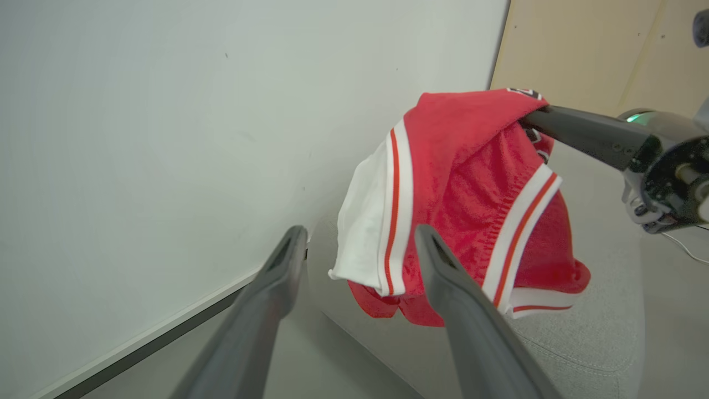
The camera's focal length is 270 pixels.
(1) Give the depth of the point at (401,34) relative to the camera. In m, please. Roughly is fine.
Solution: Roughly 0.83 meters.
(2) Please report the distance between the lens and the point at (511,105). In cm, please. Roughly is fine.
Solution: The depth is 18 centimeters.
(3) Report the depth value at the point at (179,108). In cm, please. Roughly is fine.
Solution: I'd say 49 centimeters.
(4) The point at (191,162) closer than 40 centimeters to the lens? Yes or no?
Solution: no
